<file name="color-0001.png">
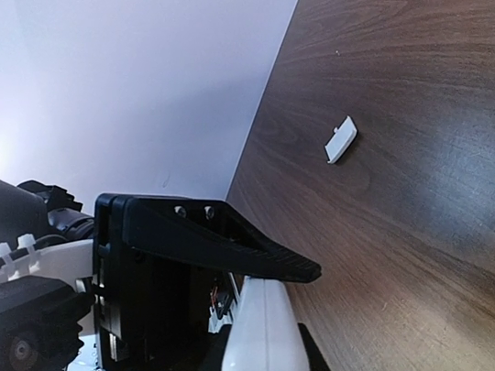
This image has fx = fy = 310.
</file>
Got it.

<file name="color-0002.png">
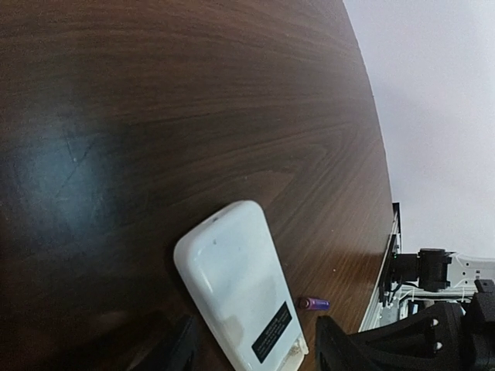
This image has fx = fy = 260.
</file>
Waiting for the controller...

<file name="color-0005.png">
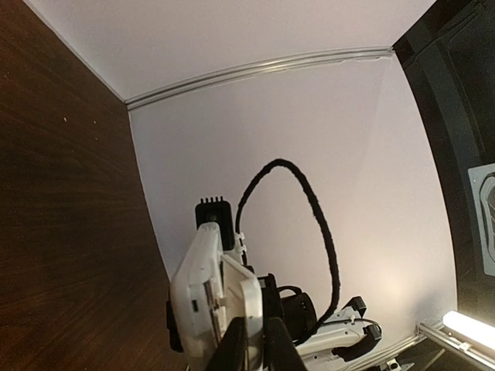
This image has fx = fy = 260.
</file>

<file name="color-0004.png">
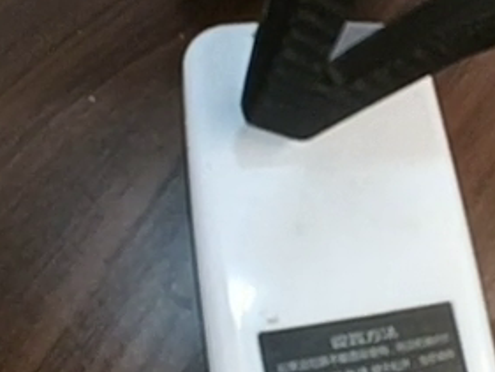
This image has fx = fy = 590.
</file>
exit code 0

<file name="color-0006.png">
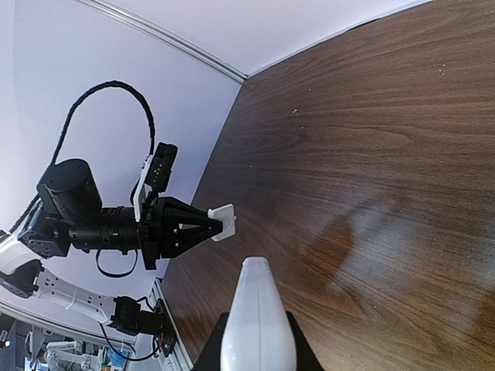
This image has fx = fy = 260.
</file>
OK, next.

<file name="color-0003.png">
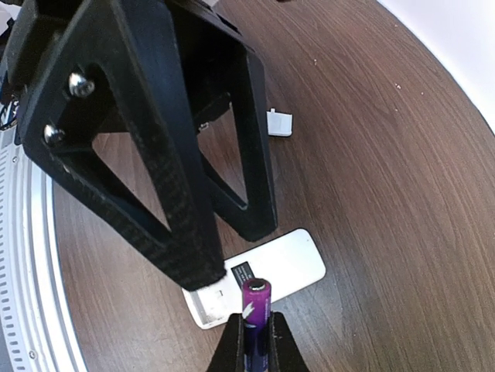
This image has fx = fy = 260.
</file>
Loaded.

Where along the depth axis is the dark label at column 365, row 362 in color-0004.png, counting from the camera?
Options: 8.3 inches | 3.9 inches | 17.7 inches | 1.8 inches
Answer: 3.9 inches
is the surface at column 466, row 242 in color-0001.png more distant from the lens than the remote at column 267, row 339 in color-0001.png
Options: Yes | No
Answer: Yes
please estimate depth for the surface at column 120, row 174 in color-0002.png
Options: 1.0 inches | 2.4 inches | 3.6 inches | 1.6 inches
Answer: 3.6 inches
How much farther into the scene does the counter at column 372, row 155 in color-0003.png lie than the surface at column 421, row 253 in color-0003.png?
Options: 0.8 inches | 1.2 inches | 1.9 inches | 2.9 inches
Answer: 1.9 inches
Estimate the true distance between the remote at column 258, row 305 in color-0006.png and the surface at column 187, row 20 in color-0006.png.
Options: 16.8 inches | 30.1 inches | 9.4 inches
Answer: 30.1 inches
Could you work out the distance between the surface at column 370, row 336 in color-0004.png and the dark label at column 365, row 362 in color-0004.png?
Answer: 0.2 inches
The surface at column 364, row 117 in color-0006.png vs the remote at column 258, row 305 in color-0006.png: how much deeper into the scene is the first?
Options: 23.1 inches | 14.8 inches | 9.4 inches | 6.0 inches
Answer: 9.4 inches
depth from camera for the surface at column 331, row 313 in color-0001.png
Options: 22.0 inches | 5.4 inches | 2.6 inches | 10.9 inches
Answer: 10.9 inches
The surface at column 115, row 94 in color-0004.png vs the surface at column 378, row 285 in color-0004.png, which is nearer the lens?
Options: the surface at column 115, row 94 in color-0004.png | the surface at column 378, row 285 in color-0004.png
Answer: the surface at column 378, row 285 in color-0004.png
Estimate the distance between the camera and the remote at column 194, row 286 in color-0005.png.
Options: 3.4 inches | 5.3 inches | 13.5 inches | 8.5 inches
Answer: 3.4 inches
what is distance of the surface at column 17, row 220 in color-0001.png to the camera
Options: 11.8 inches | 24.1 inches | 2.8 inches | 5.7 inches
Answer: 5.7 inches
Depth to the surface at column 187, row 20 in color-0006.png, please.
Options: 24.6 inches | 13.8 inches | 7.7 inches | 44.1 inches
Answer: 24.6 inches
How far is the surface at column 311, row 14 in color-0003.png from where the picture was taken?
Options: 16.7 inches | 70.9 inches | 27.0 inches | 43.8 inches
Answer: 16.7 inches
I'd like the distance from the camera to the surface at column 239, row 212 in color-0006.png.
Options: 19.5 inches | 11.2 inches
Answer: 19.5 inches
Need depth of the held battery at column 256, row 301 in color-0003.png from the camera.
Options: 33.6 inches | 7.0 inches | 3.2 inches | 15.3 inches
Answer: 3.2 inches
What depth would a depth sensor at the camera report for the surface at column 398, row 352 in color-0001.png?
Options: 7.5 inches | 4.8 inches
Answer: 7.5 inches
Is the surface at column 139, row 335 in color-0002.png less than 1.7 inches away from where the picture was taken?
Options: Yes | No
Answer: No
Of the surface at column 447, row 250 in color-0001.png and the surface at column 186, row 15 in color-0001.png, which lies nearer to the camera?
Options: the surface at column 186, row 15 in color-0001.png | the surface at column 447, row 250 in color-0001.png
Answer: the surface at column 447, row 250 in color-0001.png
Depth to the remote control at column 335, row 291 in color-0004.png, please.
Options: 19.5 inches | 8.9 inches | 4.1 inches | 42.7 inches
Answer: 4.1 inches
